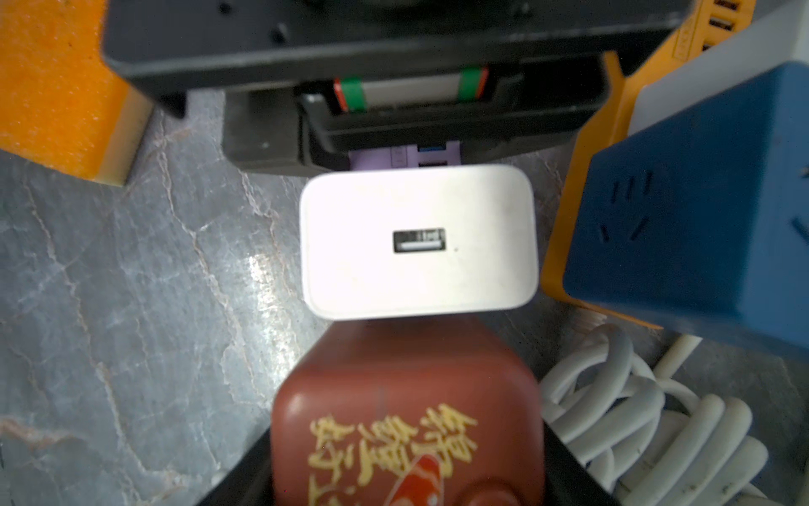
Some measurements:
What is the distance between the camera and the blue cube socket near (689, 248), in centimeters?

Its depth is about 7 centimeters.

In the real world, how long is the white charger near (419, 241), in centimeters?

Around 5 centimeters, longest side.

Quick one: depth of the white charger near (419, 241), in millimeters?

The camera is 65 millimeters from the white charger near (419, 241).

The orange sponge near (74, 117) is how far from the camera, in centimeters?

About 13 centimeters.

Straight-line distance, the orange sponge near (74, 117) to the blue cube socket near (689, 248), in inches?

approx 9 inches

